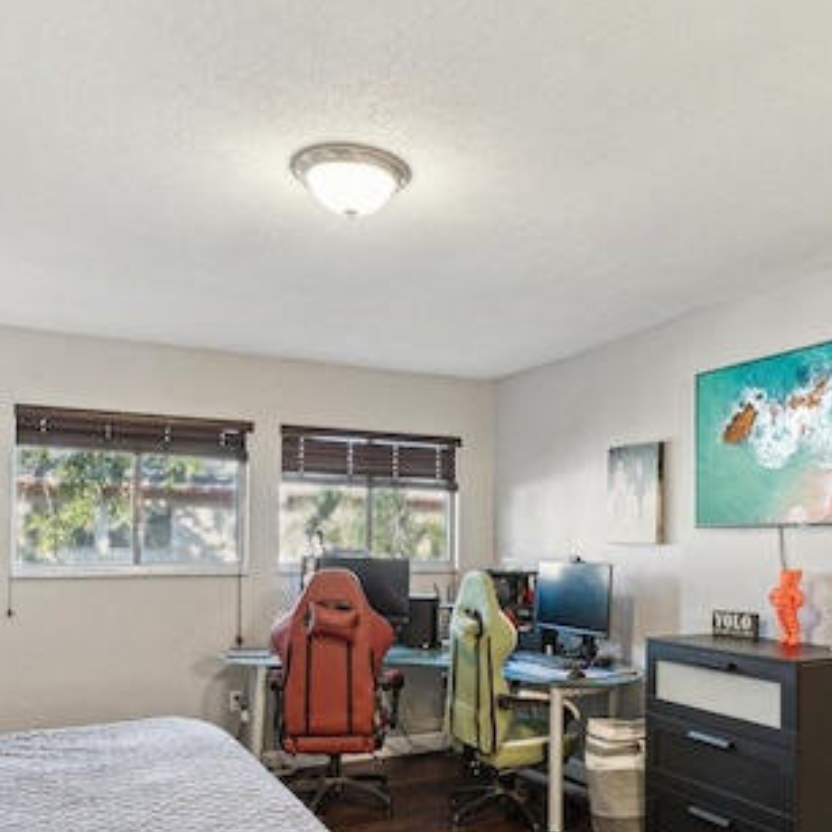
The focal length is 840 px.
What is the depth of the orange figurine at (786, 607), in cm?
334.0
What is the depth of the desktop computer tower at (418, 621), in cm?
510.9
